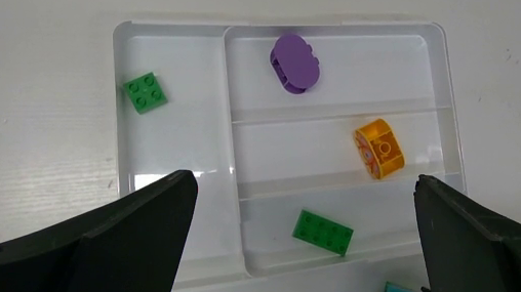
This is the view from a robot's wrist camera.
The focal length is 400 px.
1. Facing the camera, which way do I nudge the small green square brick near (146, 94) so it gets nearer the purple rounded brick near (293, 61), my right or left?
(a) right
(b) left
b
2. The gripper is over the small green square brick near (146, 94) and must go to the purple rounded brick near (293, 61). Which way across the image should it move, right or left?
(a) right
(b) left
a
